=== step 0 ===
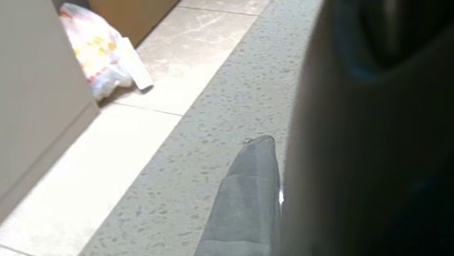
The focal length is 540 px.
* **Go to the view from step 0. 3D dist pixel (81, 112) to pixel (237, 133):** 144 centimeters
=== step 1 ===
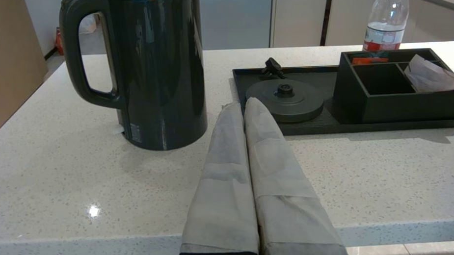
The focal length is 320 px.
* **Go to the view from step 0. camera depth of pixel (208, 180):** 32 centimeters
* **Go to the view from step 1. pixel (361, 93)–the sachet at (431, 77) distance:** 11 centimeters
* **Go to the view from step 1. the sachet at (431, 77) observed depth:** 51 centimeters
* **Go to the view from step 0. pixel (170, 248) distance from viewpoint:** 29 centimeters
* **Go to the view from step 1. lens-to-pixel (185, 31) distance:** 42 centimeters
